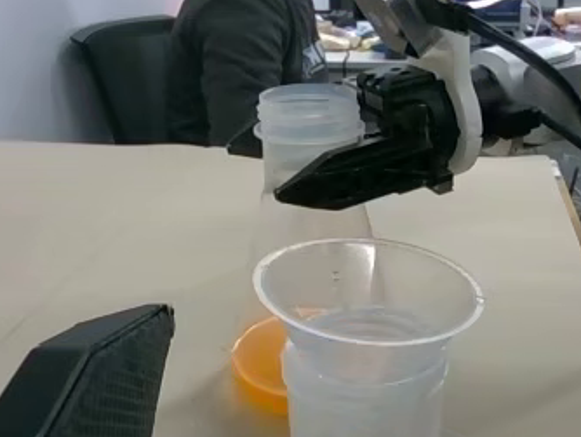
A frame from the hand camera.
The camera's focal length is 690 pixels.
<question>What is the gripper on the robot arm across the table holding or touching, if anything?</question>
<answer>It is gripping a clear plastic container near its neck.</answer>
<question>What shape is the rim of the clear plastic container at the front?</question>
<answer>Round</answer>
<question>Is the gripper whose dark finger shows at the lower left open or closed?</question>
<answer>It looks open</answer>
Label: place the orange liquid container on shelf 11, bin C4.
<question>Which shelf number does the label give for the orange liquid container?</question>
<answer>The label says it goes on shelf 11.</answer>
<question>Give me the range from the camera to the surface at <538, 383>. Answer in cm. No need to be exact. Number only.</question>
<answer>33</answer>
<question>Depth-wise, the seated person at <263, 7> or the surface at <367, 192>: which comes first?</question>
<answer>surface at <367, 192></answer>
